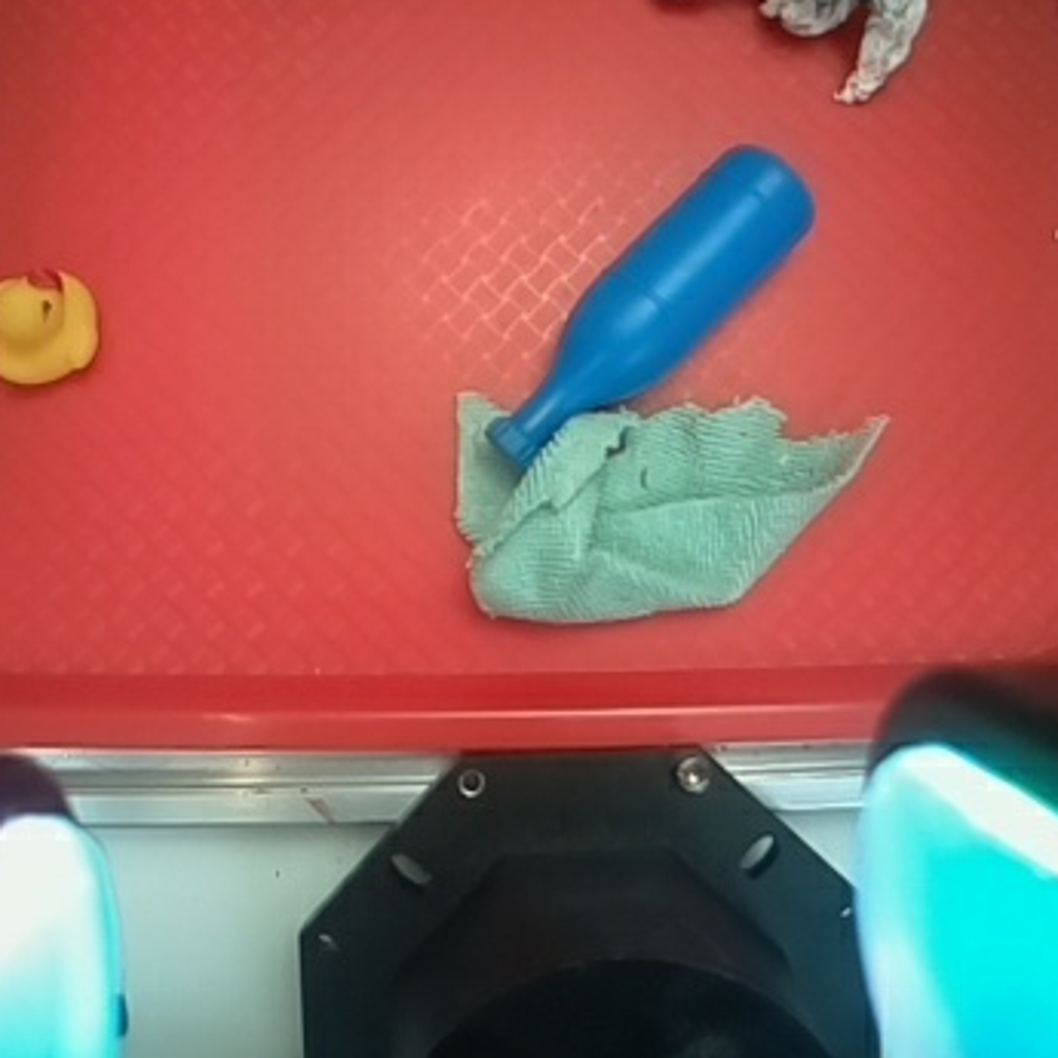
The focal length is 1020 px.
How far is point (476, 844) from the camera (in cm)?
26.8
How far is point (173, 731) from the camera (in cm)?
27.6
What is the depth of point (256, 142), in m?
0.308
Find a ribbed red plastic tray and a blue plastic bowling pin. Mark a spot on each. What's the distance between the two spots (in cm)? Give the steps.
Ribbed red plastic tray: pixel (335, 32), depth ≈ 31.3 cm
Blue plastic bowling pin: pixel (660, 299), depth ≈ 27.7 cm
Offset across the image ≈ 12.9 cm
Depth offset = 31.3 − 27.7 = 3.6 cm
Straight-line distance = √(offset across the image² + depth offset²) = √(12.9² + 3.6²) = 13.4 cm
